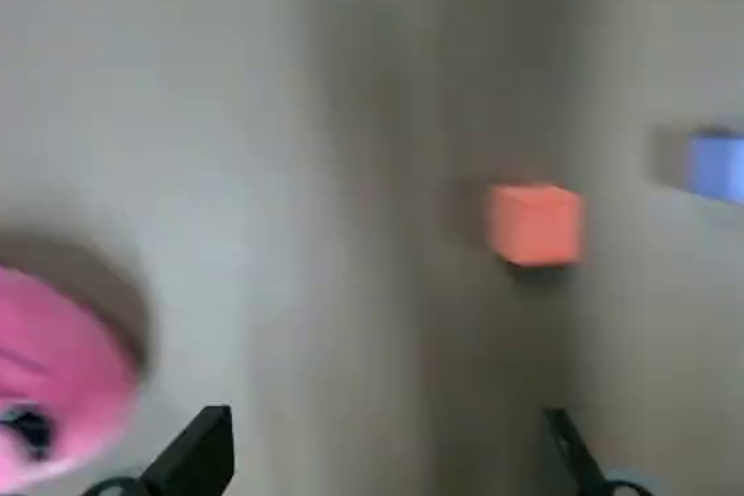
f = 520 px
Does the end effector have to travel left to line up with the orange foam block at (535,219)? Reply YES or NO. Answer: NO
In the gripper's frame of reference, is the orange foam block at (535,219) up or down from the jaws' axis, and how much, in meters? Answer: The up/down move of the end effector in its own frame that lines it up with the orange foam block at (535,219) is 0.035m up.
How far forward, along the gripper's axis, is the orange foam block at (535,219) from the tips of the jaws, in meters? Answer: Moving straight along its axis, the tool tip reaches the level of the orange foam block at (535,219) after 0.332m.
